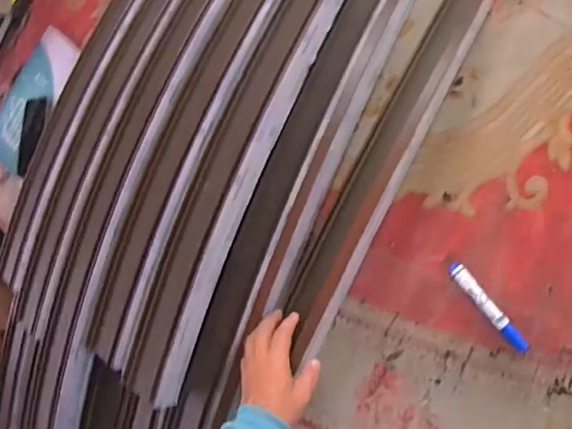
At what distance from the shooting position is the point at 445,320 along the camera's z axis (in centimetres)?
65.6

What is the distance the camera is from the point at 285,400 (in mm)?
591

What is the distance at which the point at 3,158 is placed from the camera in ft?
3.342

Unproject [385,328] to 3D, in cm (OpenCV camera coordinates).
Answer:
(12.4, 15.1, 68.3)

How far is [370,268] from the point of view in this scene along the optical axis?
0.708 metres

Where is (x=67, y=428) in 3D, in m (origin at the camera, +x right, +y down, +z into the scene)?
(-0.365, 0.333, 0.737)

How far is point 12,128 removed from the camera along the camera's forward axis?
101.3 cm

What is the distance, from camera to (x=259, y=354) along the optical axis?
2.072 feet

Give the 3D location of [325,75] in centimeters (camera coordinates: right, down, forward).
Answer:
(4.9, -18.2, 68.9)

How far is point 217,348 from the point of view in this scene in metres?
0.690

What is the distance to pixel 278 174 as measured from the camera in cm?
69.4

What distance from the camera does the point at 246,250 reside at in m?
0.691
